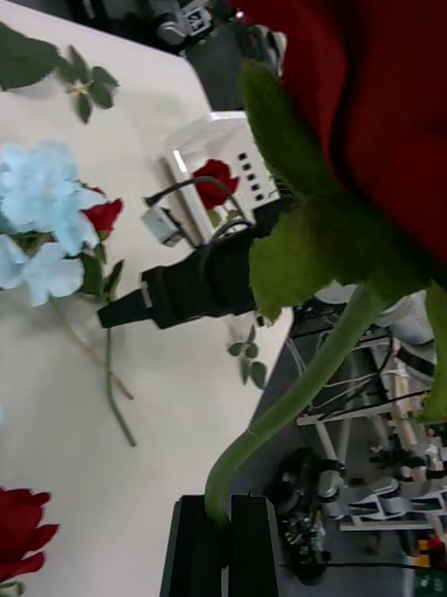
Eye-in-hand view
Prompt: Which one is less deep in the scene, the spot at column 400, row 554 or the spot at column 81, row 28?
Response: the spot at column 81, row 28

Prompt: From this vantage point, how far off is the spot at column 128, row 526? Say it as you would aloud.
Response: forty-four centimetres

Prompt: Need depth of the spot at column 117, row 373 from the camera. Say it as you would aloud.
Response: forty-nine centimetres

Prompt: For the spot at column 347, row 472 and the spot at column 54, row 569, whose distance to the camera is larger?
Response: the spot at column 347, row 472

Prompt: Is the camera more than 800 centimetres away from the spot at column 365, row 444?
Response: nope

